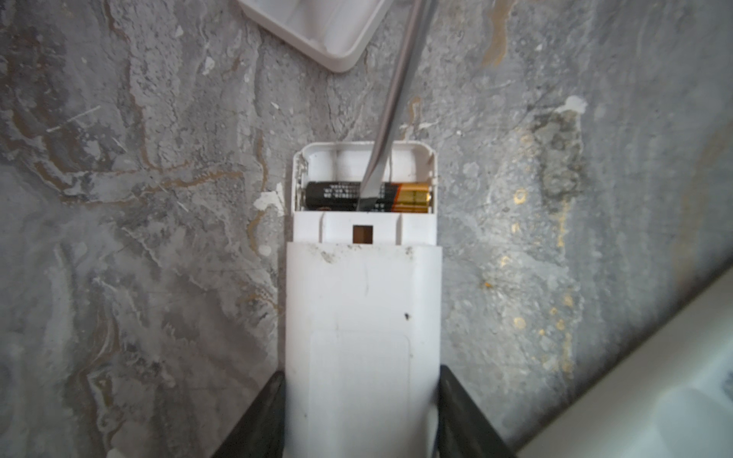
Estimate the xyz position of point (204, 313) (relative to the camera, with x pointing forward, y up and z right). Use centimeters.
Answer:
(10.5, -3.0, -6.3)

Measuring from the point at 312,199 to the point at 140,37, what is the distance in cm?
10.3

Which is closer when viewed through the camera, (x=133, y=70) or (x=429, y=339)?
(x=429, y=339)

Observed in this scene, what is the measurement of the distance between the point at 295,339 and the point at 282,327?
1.9 centimetres

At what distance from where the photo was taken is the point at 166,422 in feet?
0.34

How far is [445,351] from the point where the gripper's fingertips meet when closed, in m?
0.04

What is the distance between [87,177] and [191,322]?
0.243ft

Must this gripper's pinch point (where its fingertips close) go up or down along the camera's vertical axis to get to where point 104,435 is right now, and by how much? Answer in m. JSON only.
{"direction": "down", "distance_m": 0.027}

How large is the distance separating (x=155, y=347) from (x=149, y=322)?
1.0cm

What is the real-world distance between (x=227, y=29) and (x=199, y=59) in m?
0.02

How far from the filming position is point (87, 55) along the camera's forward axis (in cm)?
11.1

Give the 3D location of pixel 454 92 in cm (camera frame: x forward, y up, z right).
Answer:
(10.2, 5.4, 3.8)

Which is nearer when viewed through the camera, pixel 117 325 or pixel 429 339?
pixel 429 339

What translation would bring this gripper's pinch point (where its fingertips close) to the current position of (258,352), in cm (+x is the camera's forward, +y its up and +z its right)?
(1.0, 0.7, -4.0)

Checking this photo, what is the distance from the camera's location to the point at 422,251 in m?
0.08

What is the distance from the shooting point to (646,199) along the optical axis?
0.10 meters

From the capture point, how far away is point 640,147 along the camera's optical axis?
0.10m

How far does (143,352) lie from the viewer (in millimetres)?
106

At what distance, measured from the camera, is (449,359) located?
0.10 meters

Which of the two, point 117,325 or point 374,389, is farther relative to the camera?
point 117,325

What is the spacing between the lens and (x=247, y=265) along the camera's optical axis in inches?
4.12

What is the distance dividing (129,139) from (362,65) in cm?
10.2

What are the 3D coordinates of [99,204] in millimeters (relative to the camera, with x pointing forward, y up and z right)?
(109, 13, -110)

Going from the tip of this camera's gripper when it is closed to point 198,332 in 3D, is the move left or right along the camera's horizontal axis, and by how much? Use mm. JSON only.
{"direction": "left", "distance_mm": 65}

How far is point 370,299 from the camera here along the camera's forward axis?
3.27 inches
